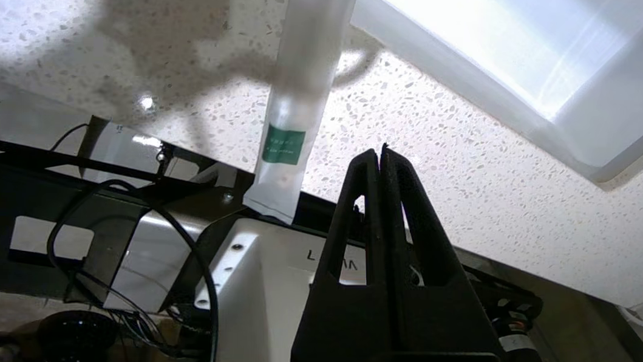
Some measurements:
Question: Is pixel (249, 161) more in the foreground than pixel (70, 102)? (Y/N)
Answer: N

Question: i need the depth for pixel (326, 133)
Give it in mm.
Answer: ~286 mm

Question: pixel (345, 138) or pixel (286, 286) nearer to camera
Answer: pixel (345, 138)

Question: Give me the range from the camera to pixel (152, 282). Give it in mm.
Answer: ~387 mm

Question: In the actual world, pixel (152, 282) is how far from pixel (345, 138)? Give it in mm.
Answer: ~239 mm

